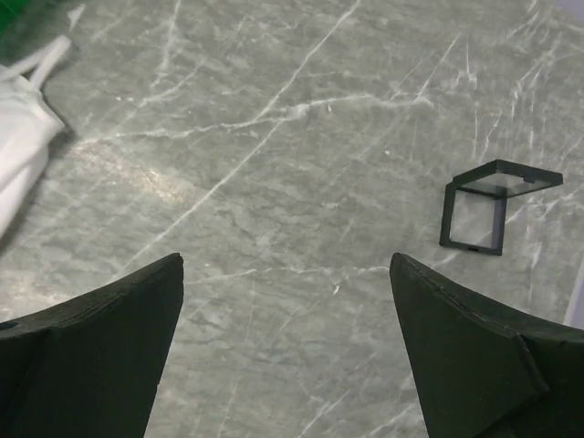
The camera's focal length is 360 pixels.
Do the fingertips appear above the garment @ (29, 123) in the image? No.
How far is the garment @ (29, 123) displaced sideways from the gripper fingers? It comes to 9.2 inches to the left.
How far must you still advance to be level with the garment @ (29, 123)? Around 7.1 inches forward.
